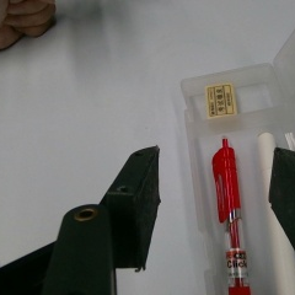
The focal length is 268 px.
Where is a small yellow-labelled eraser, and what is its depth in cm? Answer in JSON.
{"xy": [220, 100], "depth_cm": 20.2}
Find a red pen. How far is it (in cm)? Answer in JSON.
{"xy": [228, 203], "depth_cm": 16.6}
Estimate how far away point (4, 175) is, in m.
0.219
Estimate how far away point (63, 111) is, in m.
0.242
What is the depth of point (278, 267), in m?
0.148
